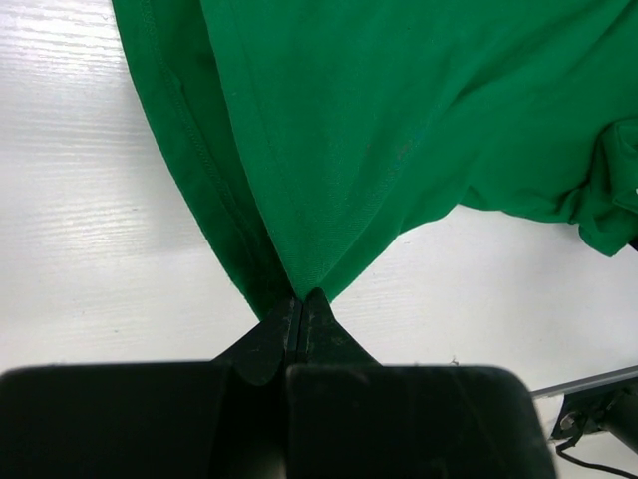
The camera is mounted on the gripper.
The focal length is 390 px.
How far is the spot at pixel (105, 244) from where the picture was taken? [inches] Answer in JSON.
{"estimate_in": 9.7}

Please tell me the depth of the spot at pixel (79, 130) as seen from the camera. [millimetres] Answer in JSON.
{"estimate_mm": 218}

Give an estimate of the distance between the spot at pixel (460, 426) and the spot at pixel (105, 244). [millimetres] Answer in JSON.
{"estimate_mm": 262}

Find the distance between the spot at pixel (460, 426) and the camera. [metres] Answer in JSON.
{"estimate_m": 0.031}

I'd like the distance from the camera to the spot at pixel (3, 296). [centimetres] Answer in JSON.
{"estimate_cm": 23.7}

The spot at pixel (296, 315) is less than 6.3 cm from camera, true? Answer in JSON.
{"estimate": false}

